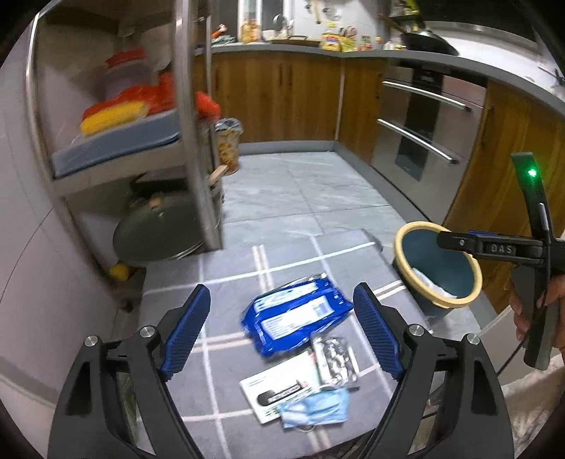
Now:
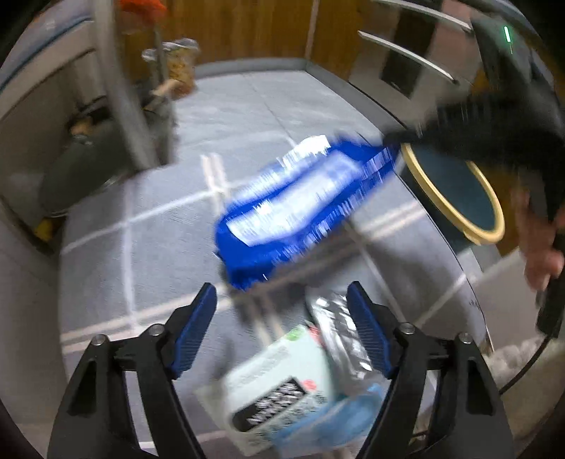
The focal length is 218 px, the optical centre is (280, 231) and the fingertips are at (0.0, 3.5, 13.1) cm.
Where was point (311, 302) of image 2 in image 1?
[313, 340]
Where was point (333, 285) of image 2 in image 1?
[329, 333]
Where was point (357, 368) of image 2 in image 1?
[335, 376]
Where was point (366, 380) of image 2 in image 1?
[339, 384]
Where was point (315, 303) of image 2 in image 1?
[315, 340]
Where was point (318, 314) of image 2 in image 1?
[316, 346]
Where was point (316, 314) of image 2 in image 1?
[315, 346]
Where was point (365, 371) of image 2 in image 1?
[339, 378]
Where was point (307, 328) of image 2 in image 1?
[308, 354]
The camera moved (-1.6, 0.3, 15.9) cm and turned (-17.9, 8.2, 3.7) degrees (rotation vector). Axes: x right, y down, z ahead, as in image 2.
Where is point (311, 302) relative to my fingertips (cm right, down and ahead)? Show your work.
Match in image 1: (313, 340)
Lens distortion: too large to triangulate
Depth by eye ≈ 17.8 cm
Right of the camera ≈ 2.7 cm
Down from the camera ≈ 6.0 cm
From the fingertips = (right, down, depth) - fingertips = (2.7, 6.0, 17.8) - (0.0, 3.5, 13.1) = (2.7, 2.5, 4.7) cm
If I closed now, would that point be between the fingertips? no
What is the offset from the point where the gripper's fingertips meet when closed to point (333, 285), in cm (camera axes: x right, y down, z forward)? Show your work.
Match in image 1: (329, 333)
Lens distortion: too large to triangulate
Depth by eye ≈ 20.2 cm
Right of the camera ≈ 5.2 cm
Down from the camera ≈ 5.3 cm
From the fingertips = (right, down, depth) - fingertips = (5.2, 5.3, 20.2) - (0.0, 3.5, 13.1) = (5.2, 1.8, 7.1) cm
If I closed now, would that point be between the fingertips? no
